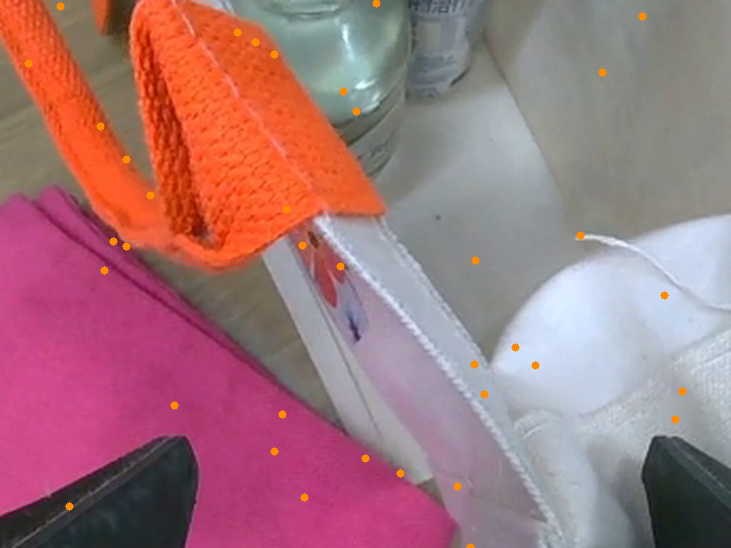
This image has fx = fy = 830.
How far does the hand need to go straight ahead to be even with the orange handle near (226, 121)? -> 1.4 cm ahead.
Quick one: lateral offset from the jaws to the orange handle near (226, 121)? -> 2.4 cm to the left.
